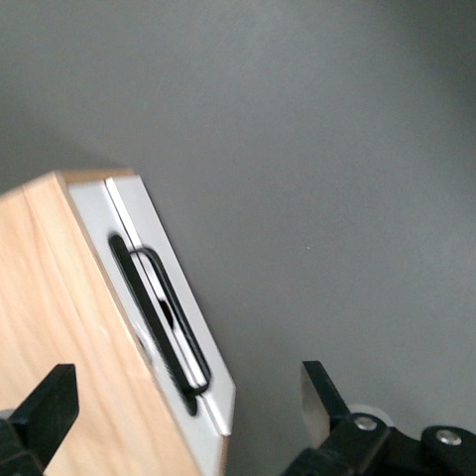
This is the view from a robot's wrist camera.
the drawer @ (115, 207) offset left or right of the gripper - 9.6 cm to the left.
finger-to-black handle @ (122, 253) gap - 22.9 cm.
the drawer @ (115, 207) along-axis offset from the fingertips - 25.6 cm.
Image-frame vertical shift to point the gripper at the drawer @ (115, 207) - Up.
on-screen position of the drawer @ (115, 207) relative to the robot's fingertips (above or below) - Above.
